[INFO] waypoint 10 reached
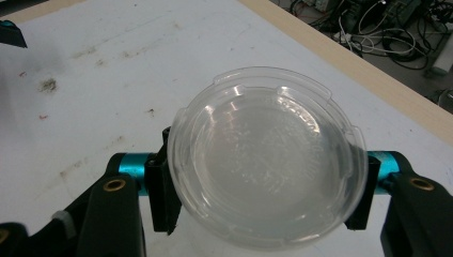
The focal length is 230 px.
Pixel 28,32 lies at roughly 381 mm from the camera.
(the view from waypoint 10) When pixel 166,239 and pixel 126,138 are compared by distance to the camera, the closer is pixel 166,239.
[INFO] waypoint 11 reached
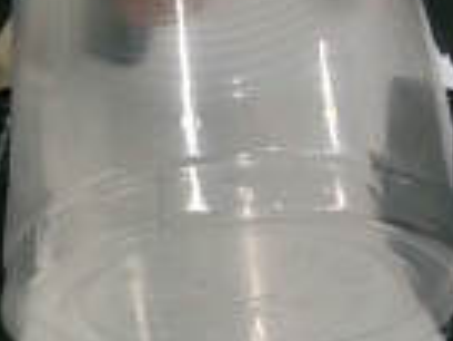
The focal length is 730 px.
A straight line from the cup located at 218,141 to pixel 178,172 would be 5 mm long.
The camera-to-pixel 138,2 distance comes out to 80 mm.
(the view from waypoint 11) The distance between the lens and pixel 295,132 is 77 mm.
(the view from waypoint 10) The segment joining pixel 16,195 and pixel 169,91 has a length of 199 mm.
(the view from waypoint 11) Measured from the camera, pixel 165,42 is 78 mm away.
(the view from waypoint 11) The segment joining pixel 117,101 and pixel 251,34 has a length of 16 mm.
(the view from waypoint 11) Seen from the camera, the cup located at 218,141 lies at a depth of 75 mm.
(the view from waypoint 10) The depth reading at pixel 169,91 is 311 mm.
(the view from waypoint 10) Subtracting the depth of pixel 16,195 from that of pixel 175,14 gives 163 mm.
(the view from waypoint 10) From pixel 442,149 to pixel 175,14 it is 426 mm.
